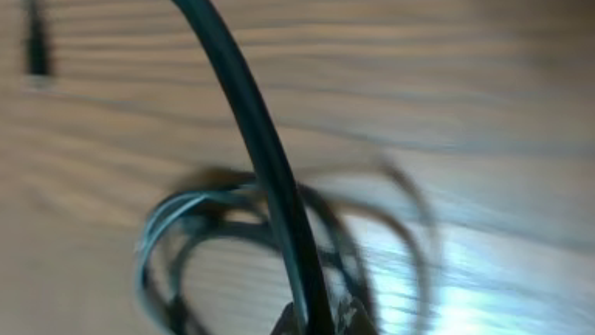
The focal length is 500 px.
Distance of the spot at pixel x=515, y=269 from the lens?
0.164 meters from the camera.

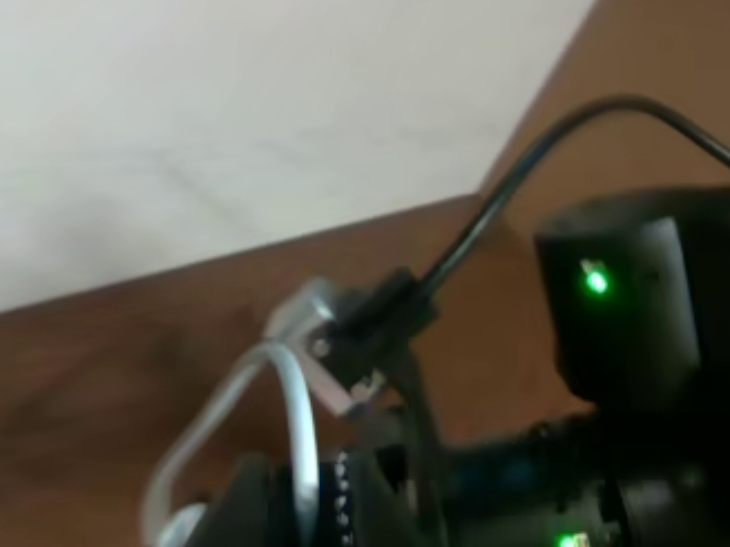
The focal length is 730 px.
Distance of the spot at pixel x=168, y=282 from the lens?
0.699 meters from the camera.

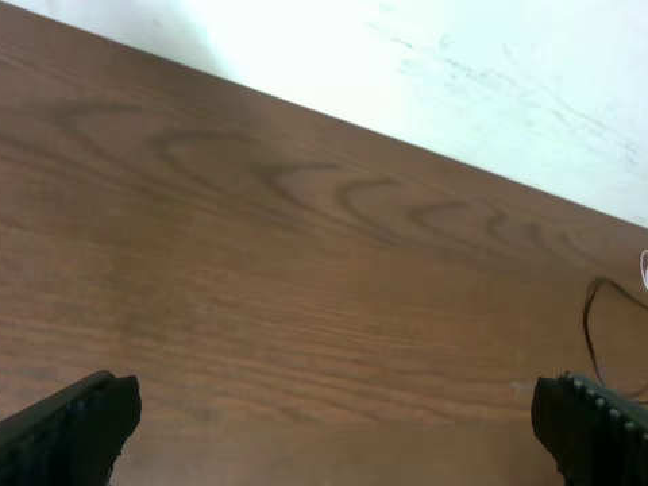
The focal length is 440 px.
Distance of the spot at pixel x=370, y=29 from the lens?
0.418 meters from the camera.

